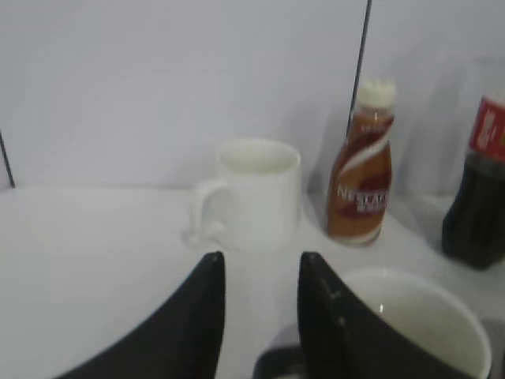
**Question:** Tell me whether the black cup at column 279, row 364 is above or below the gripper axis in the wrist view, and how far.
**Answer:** Down 3.1 in.

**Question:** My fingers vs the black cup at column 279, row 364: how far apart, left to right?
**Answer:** Right 0.4 in.

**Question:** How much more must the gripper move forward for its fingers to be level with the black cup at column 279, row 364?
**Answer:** 1.8 in.

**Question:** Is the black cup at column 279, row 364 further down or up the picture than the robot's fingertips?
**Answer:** Down.

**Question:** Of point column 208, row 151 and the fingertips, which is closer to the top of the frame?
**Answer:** Point column 208, row 151.

